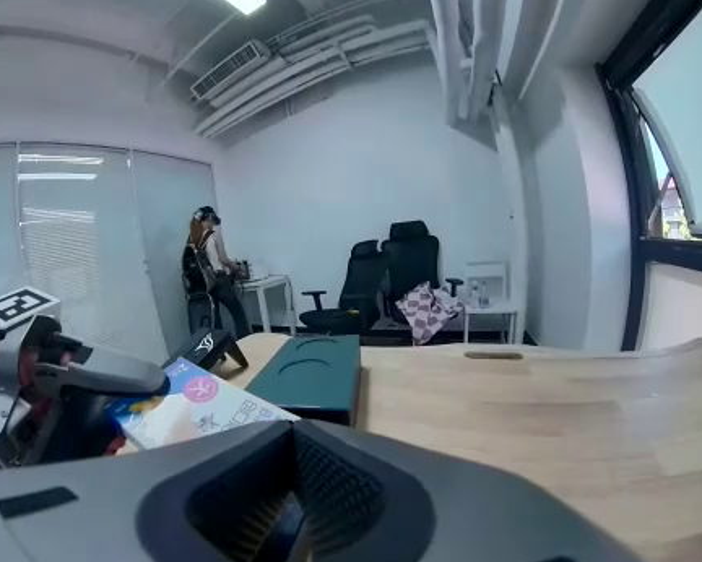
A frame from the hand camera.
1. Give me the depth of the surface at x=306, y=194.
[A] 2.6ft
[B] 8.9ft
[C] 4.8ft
[B]
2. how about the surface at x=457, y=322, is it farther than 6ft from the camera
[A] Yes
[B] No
[A]
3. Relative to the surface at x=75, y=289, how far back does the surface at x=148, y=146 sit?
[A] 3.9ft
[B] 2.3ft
[B]
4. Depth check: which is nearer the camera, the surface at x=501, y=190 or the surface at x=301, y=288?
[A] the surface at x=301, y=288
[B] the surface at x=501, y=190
[B]
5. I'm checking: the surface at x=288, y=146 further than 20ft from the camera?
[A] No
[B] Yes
[A]
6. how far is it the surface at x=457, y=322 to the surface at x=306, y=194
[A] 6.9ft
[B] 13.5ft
[A]
